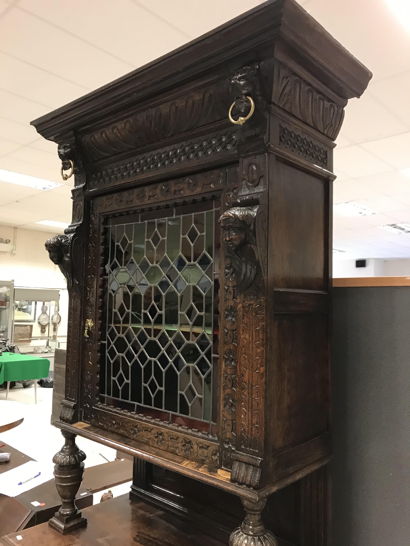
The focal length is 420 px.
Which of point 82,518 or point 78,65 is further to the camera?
point 78,65

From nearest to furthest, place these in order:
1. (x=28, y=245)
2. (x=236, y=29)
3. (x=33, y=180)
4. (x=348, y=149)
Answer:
(x=236, y=29)
(x=348, y=149)
(x=33, y=180)
(x=28, y=245)

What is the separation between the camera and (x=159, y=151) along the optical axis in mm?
1264

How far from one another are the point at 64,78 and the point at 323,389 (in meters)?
2.51

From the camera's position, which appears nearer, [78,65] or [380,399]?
[380,399]

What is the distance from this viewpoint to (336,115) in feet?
3.83

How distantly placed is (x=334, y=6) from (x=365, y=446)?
1903 millimetres

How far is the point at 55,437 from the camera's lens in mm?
4328

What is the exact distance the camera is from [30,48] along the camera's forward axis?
2354mm

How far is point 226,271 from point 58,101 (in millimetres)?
2568

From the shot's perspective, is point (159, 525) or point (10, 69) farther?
point (10, 69)

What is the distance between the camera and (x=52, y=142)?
3.61 meters

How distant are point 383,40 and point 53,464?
12.7ft

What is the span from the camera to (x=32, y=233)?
841cm

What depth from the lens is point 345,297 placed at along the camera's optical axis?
50.4 inches

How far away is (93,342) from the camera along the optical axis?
1.41 metres

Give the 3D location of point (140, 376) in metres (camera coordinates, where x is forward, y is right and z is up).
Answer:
(1.28, -0.20, -0.32)

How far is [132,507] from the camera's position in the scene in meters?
1.59

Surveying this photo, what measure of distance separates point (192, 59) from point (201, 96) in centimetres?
10

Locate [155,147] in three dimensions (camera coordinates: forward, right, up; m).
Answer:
(1.27, -0.15, 0.38)

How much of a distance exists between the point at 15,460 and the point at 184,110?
2.45 m

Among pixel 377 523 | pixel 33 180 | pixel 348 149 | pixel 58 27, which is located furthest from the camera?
pixel 33 180

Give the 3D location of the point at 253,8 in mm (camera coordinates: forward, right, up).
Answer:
(860, 100, 543)
